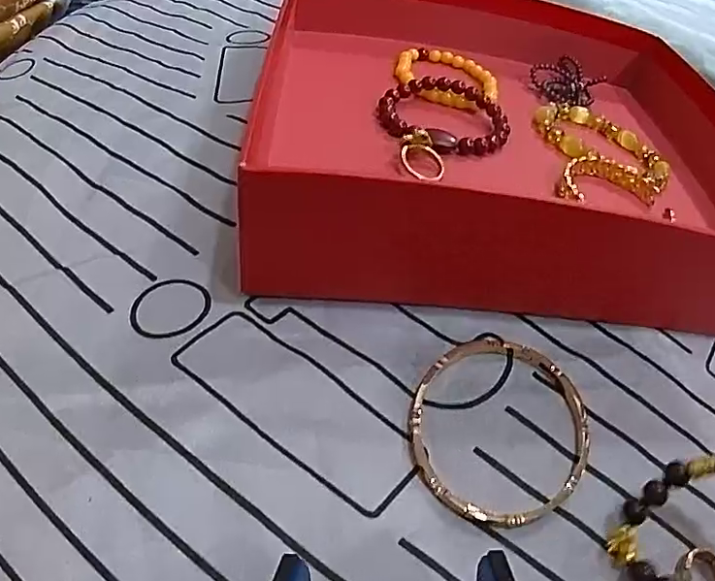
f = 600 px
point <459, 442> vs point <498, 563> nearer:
Point <498, 563>.
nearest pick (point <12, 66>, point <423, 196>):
Point <423, 196>.
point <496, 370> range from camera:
18.5cm.
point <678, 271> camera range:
18.2cm.
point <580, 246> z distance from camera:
17.6cm.
